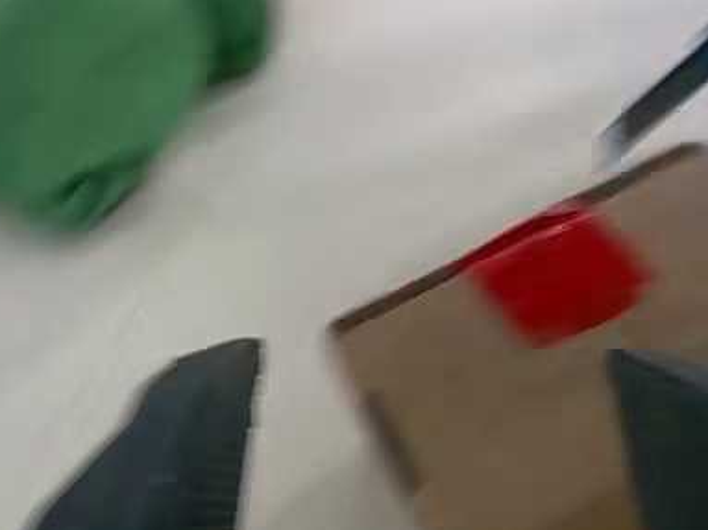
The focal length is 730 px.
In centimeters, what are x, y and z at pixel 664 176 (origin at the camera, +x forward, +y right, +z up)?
(19.4, 8.3, 2.4)

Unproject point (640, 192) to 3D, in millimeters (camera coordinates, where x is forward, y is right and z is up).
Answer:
(192, 76, 19)

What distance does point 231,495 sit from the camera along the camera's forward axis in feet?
0.269

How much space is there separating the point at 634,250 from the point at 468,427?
0.210 ft

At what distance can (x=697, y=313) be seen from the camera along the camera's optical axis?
159 millimetres

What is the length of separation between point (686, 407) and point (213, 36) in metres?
0.380

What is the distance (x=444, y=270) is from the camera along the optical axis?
0.190 metres

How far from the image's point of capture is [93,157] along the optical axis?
1.168 feet

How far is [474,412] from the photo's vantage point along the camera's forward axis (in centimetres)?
15.4

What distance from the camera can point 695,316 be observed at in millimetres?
159

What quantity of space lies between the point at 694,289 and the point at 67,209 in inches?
11.40

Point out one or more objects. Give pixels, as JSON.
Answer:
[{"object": "box", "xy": [533, 431]}]

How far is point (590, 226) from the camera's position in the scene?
18.7cm

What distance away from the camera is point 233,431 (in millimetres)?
84
